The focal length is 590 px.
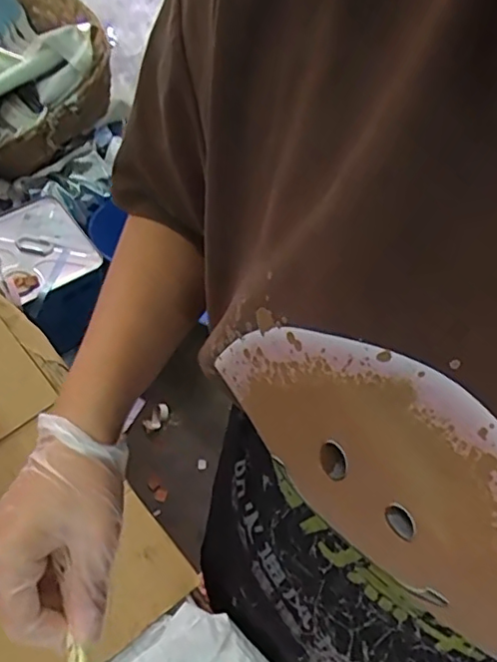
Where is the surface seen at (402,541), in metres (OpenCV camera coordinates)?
(0.067, 0.093, 0.259)

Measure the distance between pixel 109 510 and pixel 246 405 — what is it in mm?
101

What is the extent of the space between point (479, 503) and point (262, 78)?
7.63 inches

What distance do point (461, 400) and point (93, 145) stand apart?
1508mm

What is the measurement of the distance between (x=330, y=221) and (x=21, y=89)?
57.77 inches

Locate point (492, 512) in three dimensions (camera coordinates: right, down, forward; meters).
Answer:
(0.089, 0.067, 0.220)

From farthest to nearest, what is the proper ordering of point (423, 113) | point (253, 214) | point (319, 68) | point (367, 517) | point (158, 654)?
point (158, 654), point (253, 214), point (367, 517), point (319, 68), point (423, 113)

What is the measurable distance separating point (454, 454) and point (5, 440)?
634 mm

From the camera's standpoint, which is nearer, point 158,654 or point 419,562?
point 419,562

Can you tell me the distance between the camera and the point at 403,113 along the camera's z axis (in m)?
0.22

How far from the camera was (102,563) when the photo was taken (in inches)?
12.45

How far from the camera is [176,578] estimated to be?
677mm

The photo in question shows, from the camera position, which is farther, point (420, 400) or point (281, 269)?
point (281, 269)

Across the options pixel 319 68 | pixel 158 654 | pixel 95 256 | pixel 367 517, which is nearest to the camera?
pixel 319 68

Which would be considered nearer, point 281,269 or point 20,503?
point 281,269

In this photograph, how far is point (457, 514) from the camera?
23.0 centimetres

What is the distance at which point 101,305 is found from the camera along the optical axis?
1.330ft

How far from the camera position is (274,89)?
0.26 meters

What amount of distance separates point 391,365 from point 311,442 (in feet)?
0.20

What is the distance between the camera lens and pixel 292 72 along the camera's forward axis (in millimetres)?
252

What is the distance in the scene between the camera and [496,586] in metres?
0.23

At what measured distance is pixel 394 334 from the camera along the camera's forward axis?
232 millimetres

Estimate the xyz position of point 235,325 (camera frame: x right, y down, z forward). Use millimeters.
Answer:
(-7, -2, 293)
